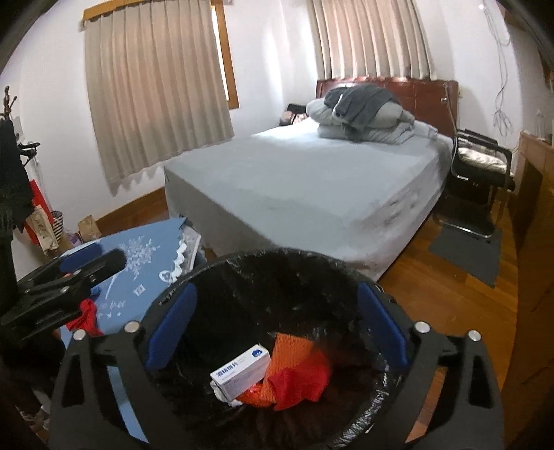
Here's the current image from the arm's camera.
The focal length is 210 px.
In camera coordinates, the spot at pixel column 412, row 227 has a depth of 84.9 centimetres.
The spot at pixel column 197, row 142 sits 206.9 centimetres from the camera.
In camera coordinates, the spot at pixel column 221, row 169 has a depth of 104.0 centimetres.
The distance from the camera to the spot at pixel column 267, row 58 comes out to 221.3 centimetres.
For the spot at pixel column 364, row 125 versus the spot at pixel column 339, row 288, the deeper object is the spot at pixel column 364, row 125.
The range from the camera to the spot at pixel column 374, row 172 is 74.2 centimetres.
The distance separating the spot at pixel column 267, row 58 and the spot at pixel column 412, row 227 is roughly 277.9 centimetres.
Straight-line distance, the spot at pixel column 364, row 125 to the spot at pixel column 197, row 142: 172.2 centimetres.
